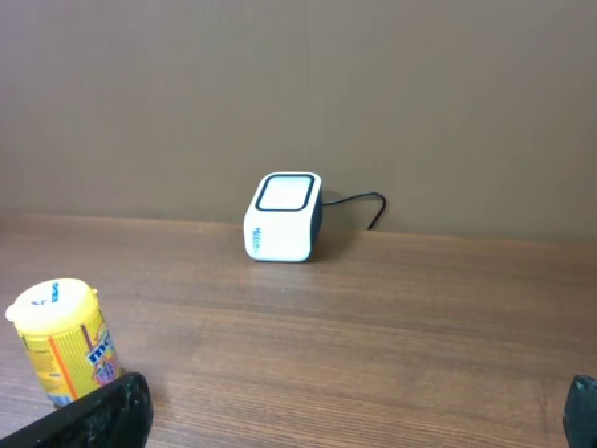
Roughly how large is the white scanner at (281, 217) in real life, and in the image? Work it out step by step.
Real size ≈ 10.0 cm
Edges: (244, 217), (321, 217)
Size in the image = 321 - 244 = 77 px
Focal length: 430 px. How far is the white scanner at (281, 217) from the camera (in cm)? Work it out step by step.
Distance = focal length × real size / size in the image = 430 × 10.0 / 77 = 55.8 cm
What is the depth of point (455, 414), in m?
0.331
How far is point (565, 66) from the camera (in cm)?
53.1
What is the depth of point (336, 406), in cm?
34.2
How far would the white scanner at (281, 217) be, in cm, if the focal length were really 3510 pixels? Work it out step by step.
Distance = focal length × real size / size in the image = 3510 × 10.0 / 77 = 455.8 cm
